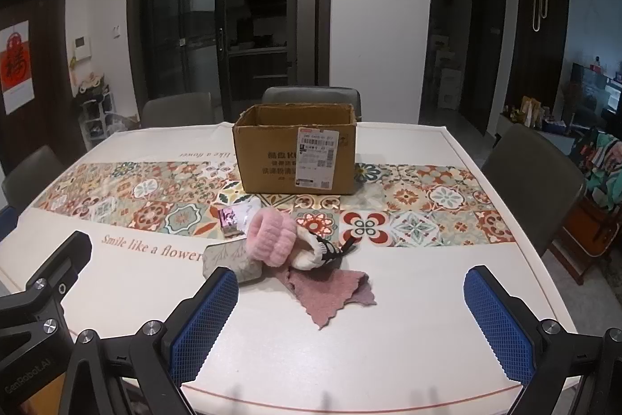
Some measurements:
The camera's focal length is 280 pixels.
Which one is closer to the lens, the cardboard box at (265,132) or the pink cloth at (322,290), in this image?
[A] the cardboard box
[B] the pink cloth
[B] the pink cloth
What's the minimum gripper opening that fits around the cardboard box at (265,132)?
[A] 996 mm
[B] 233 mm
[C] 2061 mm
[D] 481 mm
[B] 233 mm
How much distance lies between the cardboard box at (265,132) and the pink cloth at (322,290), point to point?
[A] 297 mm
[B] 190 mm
[A] 297 mm
